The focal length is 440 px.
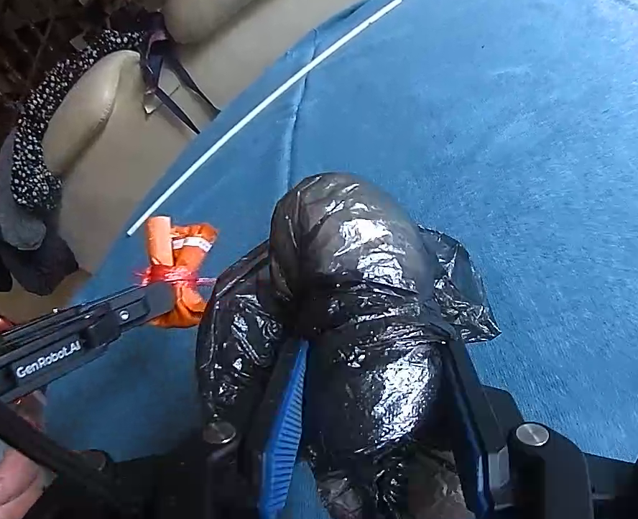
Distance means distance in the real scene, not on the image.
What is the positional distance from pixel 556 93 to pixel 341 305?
24.7 centimetres

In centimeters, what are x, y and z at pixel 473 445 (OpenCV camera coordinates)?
(2.9, 3.6, 7.6)

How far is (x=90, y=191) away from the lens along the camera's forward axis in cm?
103.5

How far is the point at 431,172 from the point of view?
0.293 metres

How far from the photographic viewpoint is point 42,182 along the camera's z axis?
93.8cm

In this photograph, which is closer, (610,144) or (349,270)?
(349,270)

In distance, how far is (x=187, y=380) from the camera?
0.322 meters

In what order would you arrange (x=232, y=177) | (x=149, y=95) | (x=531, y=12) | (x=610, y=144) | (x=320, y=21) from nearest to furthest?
(x=610, y=144) < (x=531, y=12) < (x=232, y=177) < (x=320, y=21) < (x=149, y=95)

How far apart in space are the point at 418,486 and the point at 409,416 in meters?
0.017

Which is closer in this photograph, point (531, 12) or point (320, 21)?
point (531, 12)

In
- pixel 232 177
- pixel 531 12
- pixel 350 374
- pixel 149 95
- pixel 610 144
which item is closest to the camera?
pixel 350 374

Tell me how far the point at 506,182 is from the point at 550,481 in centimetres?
21.6

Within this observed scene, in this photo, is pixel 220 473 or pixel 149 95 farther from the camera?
pixel 149 95

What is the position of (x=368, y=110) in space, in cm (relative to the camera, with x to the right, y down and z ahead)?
(4.6, -14.4, 41.0)

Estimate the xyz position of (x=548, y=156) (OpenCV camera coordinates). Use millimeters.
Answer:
(137, -61, 235)

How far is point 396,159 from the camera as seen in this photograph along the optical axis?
1.083 feet

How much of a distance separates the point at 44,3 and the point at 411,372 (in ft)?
13.972

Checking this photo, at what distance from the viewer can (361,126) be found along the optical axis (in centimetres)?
39.6

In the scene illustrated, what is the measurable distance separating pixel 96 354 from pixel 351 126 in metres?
0.310

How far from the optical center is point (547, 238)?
0.668 feet

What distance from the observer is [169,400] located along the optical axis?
322mm

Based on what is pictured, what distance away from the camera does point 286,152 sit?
0.465 meters

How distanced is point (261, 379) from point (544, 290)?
0.461 feet
